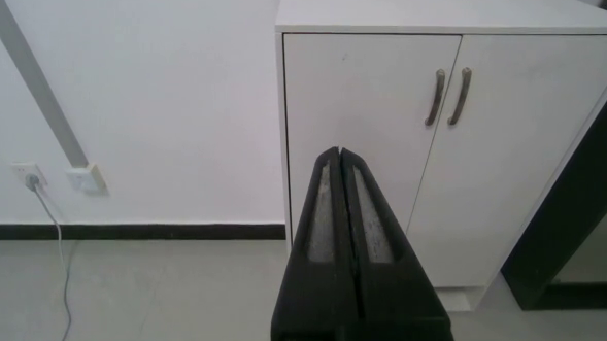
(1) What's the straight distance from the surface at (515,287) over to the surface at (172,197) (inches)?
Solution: It comes to 35.0 in.
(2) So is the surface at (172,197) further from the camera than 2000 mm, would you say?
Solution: no
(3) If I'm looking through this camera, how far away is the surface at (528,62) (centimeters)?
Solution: 41.6 cm from the camera.
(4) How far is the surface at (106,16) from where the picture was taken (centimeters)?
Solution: Its depth is about 61.2 cm.
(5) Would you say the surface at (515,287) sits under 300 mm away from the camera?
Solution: no
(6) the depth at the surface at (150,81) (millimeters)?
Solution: It's roughly 684 mm from the lens.
